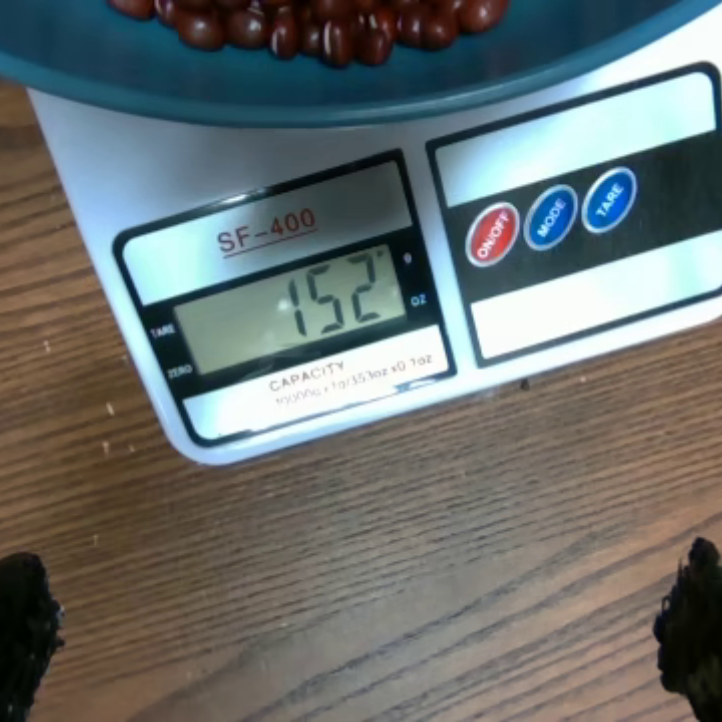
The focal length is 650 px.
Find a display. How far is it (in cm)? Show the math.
Pixel: (319, 301)
Opposite edges: (187, 341), (396, 279)
Span in pixels = √((396 − 187)² + (341 − 279)²) = 218 px
Physical span ≈ 5.2 cm
Distance = focal length × physical span ÷ span in pixels = 650 × 5.2 ÷ 218 = 15.5 cm
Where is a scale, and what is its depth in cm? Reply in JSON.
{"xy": [355, 271], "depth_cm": 15.4}
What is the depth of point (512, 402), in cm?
18.3
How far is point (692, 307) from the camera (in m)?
0.165
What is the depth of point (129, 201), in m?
0.144
